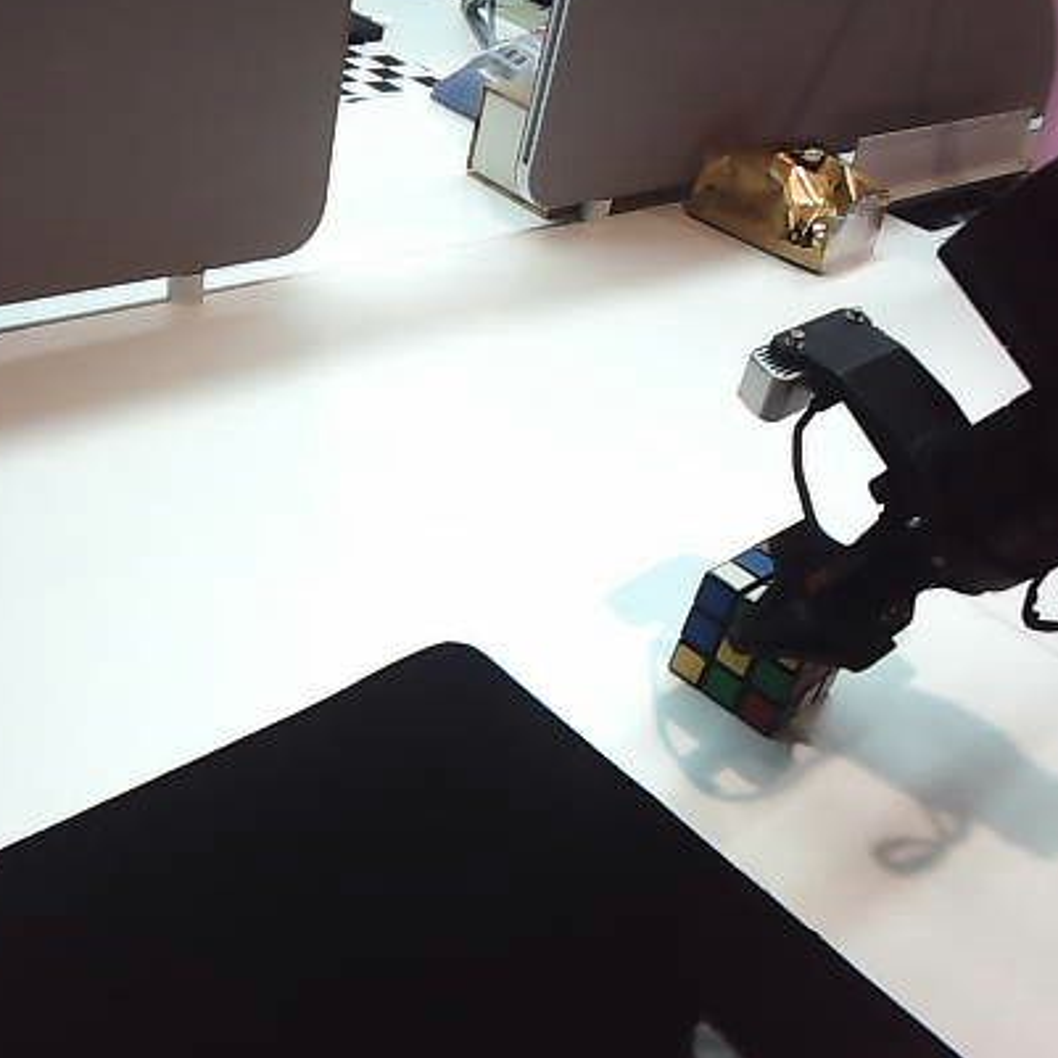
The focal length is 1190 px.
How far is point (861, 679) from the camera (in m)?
0.587
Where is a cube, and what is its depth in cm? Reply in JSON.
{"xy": [761, 689], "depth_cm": 53.4}
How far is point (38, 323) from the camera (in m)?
0.729
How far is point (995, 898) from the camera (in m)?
0.490
